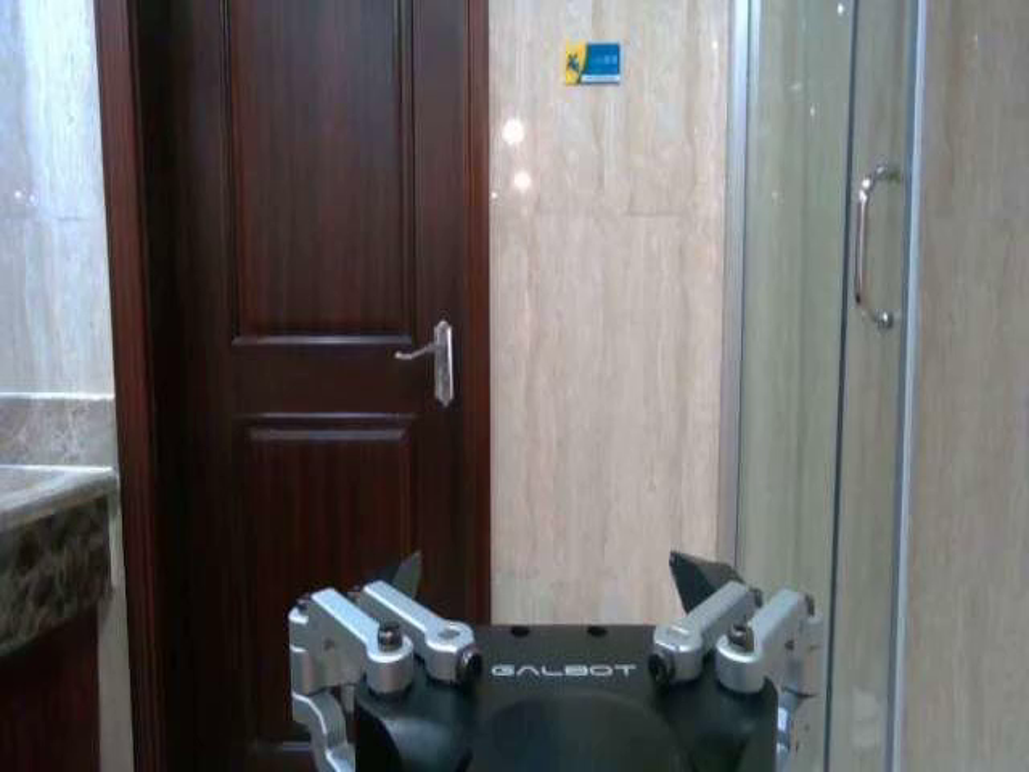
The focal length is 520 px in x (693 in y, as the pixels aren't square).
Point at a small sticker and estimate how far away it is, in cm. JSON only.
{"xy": [590, 63], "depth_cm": 110.5}
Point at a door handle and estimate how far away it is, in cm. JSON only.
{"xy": [441, 349], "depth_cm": 121.0}
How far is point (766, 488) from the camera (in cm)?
99.0
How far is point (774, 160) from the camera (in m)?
1.041
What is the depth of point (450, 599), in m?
1.251
